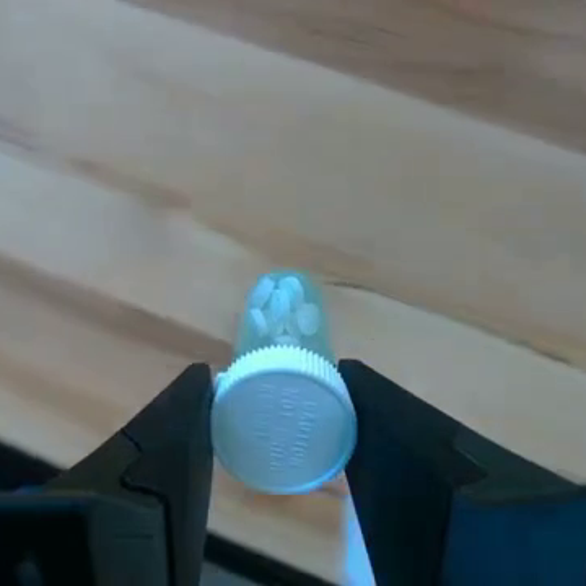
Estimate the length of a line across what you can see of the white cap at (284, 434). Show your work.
Actual span ≈ 2.6 cm
Opposite edges: (284, 345), (284, 492)
Span in the image = 492 − 345 = 147 px
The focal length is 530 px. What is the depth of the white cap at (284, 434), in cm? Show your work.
Depth = focal length × actual span / span in the image = 530 × 2.6 / 147 = 9.4 cm
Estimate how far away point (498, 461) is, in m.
0.065
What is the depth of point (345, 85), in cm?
12.9
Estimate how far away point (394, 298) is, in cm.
15.1
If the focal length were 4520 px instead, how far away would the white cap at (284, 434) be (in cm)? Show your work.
Depth = focal length × actual span / span in the image = 4520 × 2.6 / 147 = 79.9 cm
